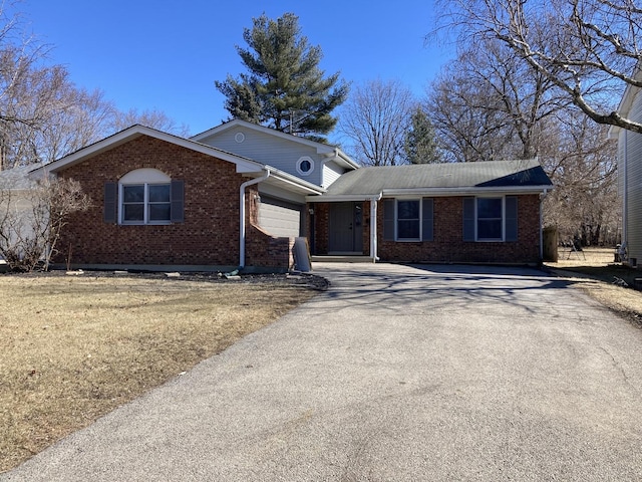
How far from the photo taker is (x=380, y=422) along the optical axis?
317 cm

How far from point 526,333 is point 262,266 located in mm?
7795

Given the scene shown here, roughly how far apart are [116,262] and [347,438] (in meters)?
12.1

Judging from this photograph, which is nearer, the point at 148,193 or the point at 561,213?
the point at 148,193

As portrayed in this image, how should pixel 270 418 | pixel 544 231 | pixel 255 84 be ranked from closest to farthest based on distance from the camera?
pixel 270 418 < pixel 544 231 < pixel 255 84

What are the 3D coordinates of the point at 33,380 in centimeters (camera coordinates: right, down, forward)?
(-234, 113, 387)

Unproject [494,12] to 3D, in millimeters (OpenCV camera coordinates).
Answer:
(3828, -5048, 10492)

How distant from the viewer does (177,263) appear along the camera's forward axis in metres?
13.1

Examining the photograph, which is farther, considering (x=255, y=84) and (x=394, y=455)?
(x=255, y=84)

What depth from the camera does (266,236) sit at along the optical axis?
12.3m

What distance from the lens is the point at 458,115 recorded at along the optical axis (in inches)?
1188

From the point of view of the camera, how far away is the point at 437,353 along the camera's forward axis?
4.76 metres

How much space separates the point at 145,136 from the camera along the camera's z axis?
1319cm

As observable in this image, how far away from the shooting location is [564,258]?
2142 cm

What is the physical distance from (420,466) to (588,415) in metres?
1.47

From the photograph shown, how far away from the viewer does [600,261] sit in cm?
2020

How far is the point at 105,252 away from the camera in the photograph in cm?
1354

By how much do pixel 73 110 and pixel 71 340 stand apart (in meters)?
24.8

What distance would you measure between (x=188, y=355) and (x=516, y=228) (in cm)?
1374

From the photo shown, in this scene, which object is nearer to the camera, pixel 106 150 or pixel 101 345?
pixel 101 345

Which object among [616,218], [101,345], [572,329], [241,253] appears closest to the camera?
[101,345]

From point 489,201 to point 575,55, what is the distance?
20.7 feet

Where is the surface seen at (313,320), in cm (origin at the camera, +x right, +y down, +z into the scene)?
(-10, 105, 624)
